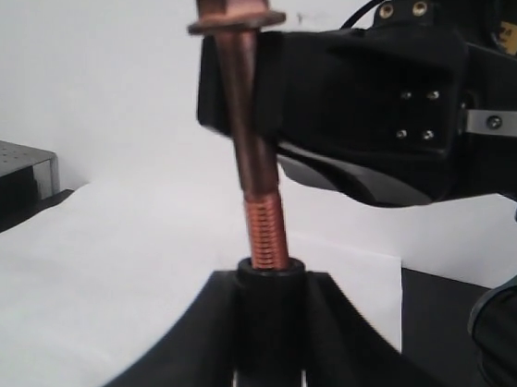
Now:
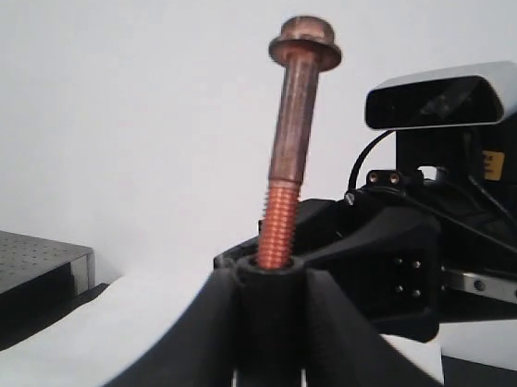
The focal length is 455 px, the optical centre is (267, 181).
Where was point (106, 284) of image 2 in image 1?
[71, 191]
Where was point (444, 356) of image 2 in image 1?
[404, 269]
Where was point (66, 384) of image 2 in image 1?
[31, 283]
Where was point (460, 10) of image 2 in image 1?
out of view
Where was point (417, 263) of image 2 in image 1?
moved
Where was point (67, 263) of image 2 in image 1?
[29, 167]
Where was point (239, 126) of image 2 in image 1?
hidden
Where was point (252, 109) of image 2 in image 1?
hidden
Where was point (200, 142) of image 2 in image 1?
[171, 44]
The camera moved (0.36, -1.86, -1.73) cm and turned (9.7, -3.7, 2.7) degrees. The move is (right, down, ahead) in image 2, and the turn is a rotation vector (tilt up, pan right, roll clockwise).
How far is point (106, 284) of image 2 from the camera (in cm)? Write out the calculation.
In image 1: (71, 191)
Lens distortion: small
Corrected for the turn = (71, 191) rotated by (-9.7, 3.7, -2.7) degrees = (104, 276)
Disparity in y = 276 - 284 = -8 px, too small to triangulate
Depth ≈ 83.3 cm
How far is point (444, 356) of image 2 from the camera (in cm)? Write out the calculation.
In image 1: (404, 269)
Lens distortion: small
Corrected for the turn = (404, 269) rotated by (-9.7, 3.7, -2.7) degrees = (451, 348)
Disparity in y = 348 - 356 = -8 px, too small to triangulate
Depth ≈ 67.6 cm
